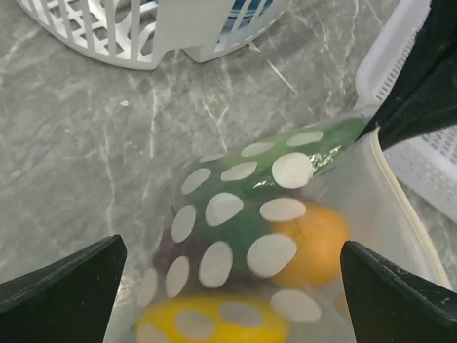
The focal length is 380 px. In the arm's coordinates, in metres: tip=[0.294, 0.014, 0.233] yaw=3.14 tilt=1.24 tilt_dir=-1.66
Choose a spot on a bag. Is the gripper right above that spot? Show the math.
Bag: pixel (242, 285)
Where the gripper would land: (195, 289)
Gap right in the image ≈ 0.029 m
Gap up in the image ≈ 0.000 m
Image right, in the arm's axes = (cos(yaw), sin(yaw)) = (cos(3.14), sin(3.14)) = (-1.000, 0.002)
Image up, in the arm's axes = (-sin(yaw), cos(yaw)) = (-0.002, -1.000)
Move = gap right * image right + gap up * image up = 0.029 * (-1.000, 0.002) + 0.000 * (-0.002, -1.000) = (-0.029, 0.000) m
Goal = tip + move = (0.294, 0.014) + (-0.029, 0.000) = (0.265, 0.014) m
Distance to move = sqrt((-0.029)^2 + 0.000^2) = 0.029 m
Lined up (within 0.02 m)? 0.029 >= 0.02, so no
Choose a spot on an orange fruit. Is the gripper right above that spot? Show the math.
Orange fruit: pixel (320, 233)
Where the gripper would land: (195, 289)
Gap right in the image ≈ 0.071 m
Gap up in the image ≈ 0.030 m
Image right, in the arm's axes = (cos(yaw), sin(yaw)) = (cos(3.14), sin(3.14)) = (-1.000, 0.002)
Image up, in the arm's axes = (-sin(yaw), cos(yaw)) = (-0.002, -1.000)
Move = gap right * image right + gap up * image up = 0.071 * (-1.000, 0.002) + 0.030 * (-0.002, -1.000) = (-0.071, -0.030) m
Goal = tip + move = (0.294, 0.014) + (-0.071, -0.030) = (0.223, -0.016) m
Distance to move = sqrt((-0.071)^2 + (-0.030)^2) = 0.077 m
Lined up (within 0.02 m)? 0.077 >= 0.02, so no
